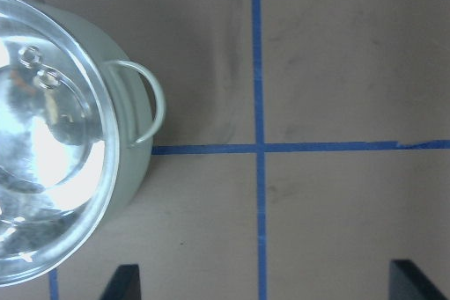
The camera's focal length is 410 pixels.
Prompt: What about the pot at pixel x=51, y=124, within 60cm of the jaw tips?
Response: yes

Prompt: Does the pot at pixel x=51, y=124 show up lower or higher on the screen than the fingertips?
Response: higher

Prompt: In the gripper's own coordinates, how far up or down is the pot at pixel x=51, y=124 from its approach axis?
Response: 3.0cm up

